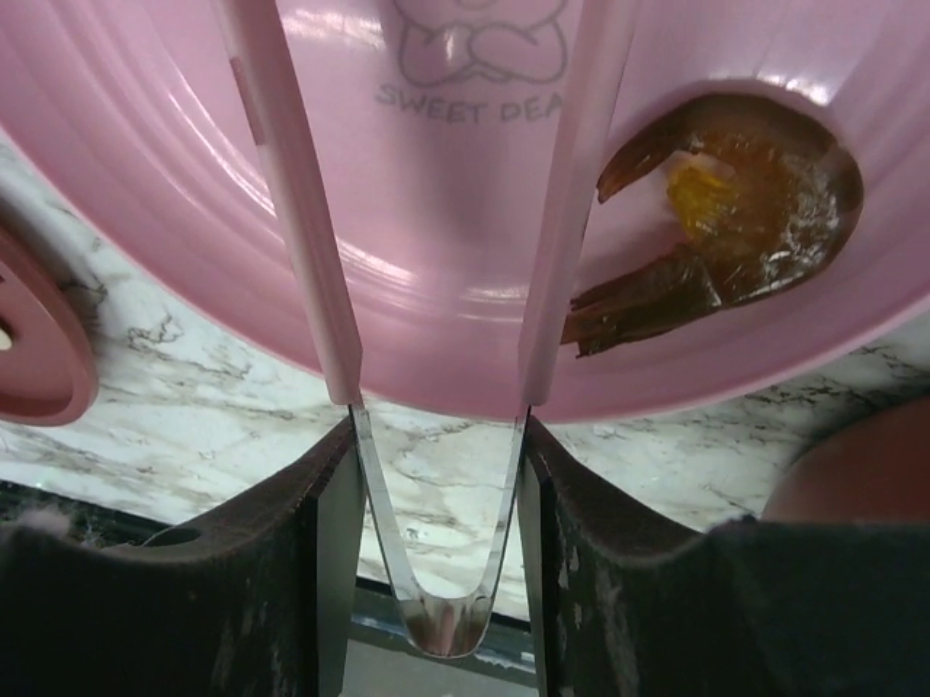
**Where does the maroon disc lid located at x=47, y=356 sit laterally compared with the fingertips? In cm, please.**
16.0 cm left.

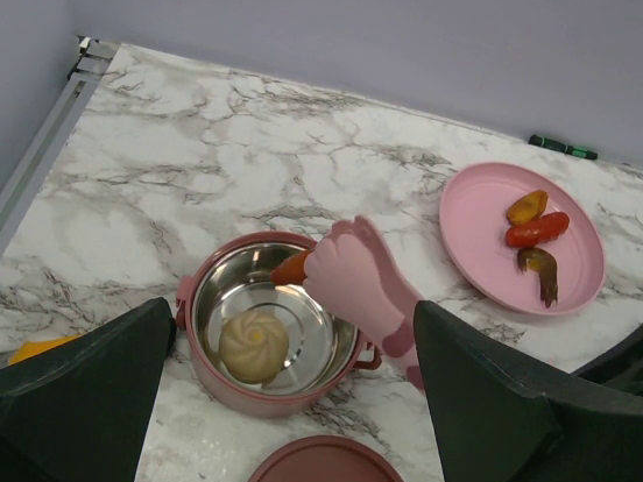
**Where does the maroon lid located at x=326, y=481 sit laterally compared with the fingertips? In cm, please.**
1.9 cm right.

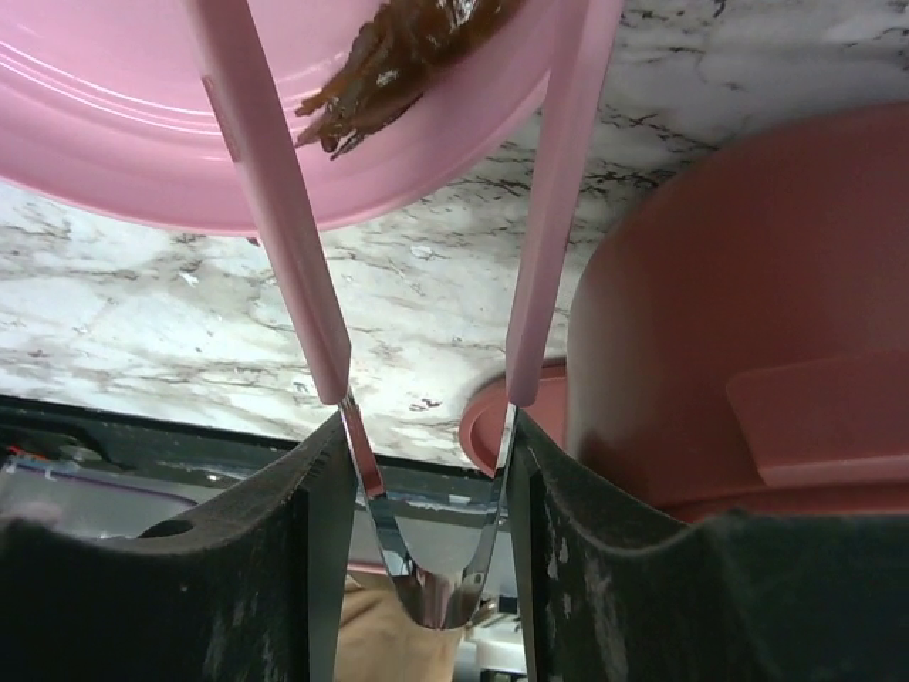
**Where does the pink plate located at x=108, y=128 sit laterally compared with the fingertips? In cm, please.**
9.0 cm left.

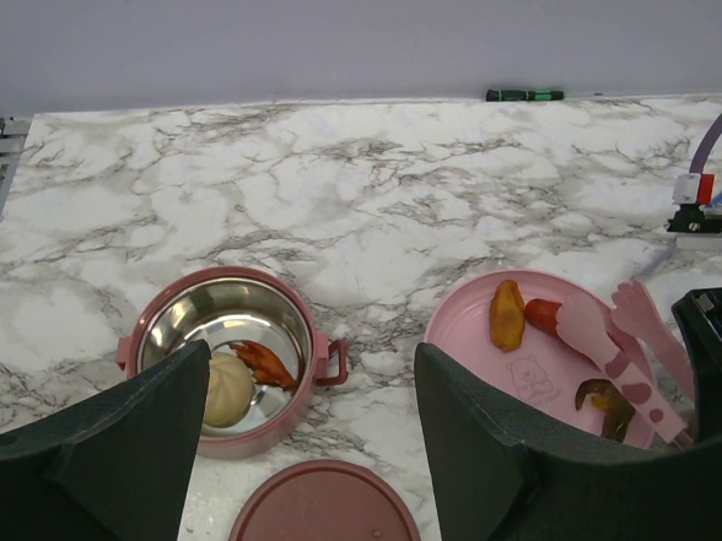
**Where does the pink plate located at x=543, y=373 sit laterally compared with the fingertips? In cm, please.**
19.6 cm right.

